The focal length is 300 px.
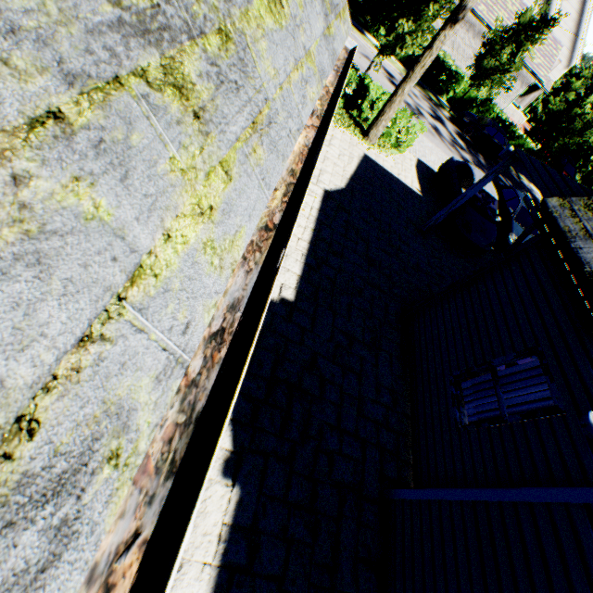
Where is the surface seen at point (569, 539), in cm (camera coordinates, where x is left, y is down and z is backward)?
(-259, 231, -282)

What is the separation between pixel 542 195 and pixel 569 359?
4244mm

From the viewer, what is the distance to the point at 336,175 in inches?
366

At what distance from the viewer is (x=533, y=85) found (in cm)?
3912

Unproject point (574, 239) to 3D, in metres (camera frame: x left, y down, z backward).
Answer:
(-4.27, -0.87, -4.55)

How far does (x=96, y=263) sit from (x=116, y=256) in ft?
0.17

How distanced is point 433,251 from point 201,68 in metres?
10.4

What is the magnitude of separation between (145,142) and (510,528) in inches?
185

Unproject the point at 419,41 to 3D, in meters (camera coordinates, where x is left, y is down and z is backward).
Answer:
(-4.98, -10.36, -12.04)

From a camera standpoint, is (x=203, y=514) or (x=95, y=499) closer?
(x=95, y=499)

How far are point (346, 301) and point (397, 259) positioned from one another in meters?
2.96

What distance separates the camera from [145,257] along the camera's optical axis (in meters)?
0.76

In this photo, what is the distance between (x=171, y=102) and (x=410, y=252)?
9.26 metres

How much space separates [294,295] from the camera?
595 cm

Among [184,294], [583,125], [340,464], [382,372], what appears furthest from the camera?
[583,125]

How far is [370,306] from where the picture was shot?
6.97m

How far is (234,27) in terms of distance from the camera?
1.26m

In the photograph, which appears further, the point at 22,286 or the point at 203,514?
the point at 203,514

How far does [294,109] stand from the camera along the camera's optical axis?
1831 millimetres

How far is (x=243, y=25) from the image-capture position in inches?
52.4

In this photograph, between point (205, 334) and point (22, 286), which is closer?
point (22, 286)

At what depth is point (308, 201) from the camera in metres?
7.80

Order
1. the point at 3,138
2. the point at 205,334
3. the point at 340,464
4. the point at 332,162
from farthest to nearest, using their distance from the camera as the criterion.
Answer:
the point at 332,162 > the point at 340,464 > the point at 205,334 > the point at 3,138
